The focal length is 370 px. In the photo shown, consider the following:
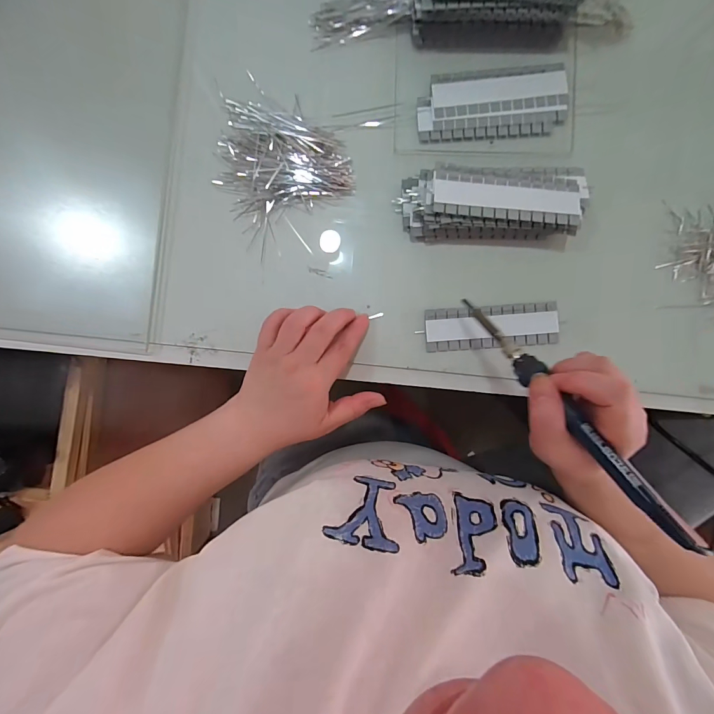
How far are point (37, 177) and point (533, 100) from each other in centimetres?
56.6

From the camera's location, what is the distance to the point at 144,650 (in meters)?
0.201

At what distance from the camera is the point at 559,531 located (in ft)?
0.877

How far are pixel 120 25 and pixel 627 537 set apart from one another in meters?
0.722

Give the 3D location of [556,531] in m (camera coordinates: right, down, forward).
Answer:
(0.146, 0.127, 0.267)

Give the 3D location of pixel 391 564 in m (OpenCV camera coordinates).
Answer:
(0.022, 0.132, 0.233)

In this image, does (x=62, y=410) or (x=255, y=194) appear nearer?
(x=255, y=194)

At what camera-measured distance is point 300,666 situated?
0.189 metres

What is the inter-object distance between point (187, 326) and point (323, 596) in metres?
0.259

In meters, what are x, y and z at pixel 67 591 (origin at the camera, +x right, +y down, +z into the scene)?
(-0.192, 0.155, 0.242)

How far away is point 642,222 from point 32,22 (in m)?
0.649

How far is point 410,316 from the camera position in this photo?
0.354 m

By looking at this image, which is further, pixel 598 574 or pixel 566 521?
pixel 566 521

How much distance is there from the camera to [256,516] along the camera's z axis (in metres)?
0.268

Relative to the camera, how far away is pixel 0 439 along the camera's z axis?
517 mm

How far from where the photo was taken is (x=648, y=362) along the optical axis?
37.0cm

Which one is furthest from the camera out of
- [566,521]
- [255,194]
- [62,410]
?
[62,410]

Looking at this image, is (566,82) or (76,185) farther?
(76,185)

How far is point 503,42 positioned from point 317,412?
1.258 feet

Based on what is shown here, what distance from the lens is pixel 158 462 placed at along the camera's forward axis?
317 mm

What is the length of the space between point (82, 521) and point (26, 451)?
35.8 centimetres

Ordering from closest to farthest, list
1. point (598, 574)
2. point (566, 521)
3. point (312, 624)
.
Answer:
1. point (312, 624)
2. point (598, 574)
3. point (566, 521)

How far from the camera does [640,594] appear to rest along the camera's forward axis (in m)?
0.232
